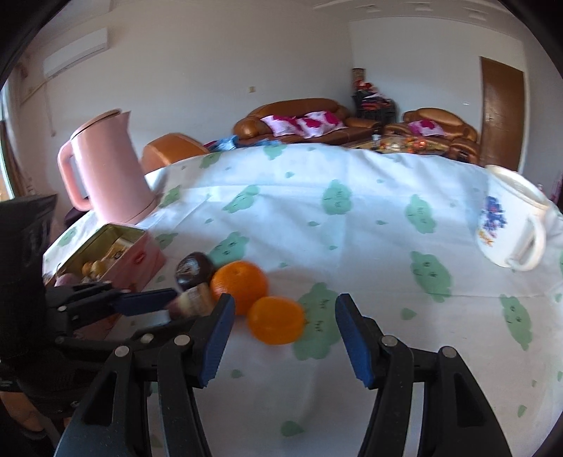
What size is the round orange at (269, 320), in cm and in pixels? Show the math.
Physical size: about 4.0 cm
Edge pixels: (247, 320), (305, 320)
Apparent size = 305 - 247 = 58 px
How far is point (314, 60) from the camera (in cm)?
263.1
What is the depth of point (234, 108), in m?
2.331
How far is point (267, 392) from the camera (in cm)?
11.9
